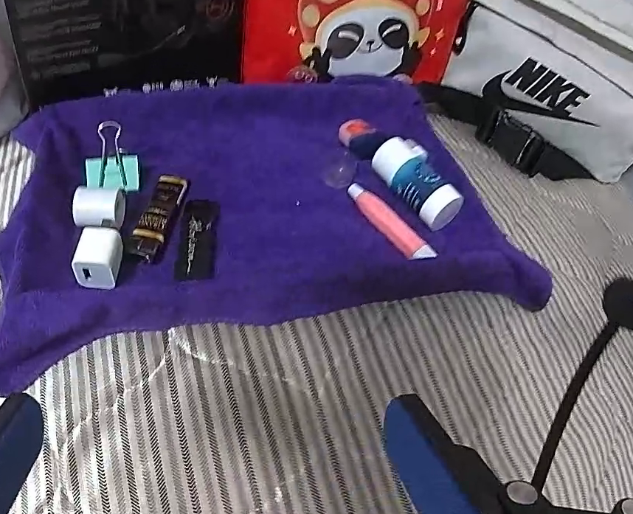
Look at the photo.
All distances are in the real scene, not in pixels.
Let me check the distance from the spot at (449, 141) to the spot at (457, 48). Approximately 0.116 metres.
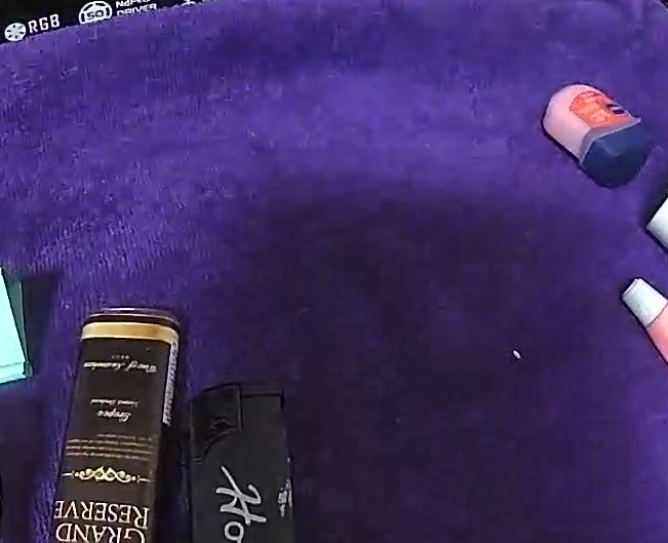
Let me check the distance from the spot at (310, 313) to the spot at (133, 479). Approximately 0.061 metres.
